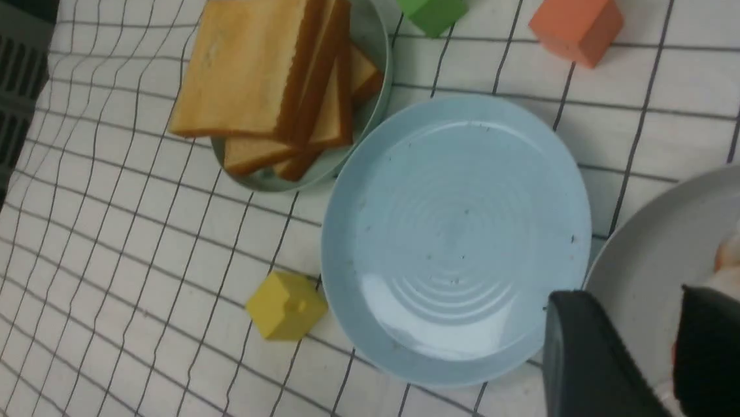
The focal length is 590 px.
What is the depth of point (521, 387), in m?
0.34
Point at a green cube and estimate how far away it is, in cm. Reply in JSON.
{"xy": [430, 3], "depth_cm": 40.6}
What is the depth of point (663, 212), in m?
0.31
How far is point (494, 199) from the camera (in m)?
0.37
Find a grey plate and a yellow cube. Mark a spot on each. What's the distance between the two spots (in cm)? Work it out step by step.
Grey plate: pixel (369, 35), depth ≈ 46.0 cm
Yellow cube: pixel (285, 306), depth ≈ 40.1 cm
Difference in the image plane ≈ 20.6 cm
Depth difference = 46.0 - 40.1 = 5.9 cm
Total distance = √(difference in the image plane² + depth difference²) = √(20.6² + 5.9²) = 21.4 cm
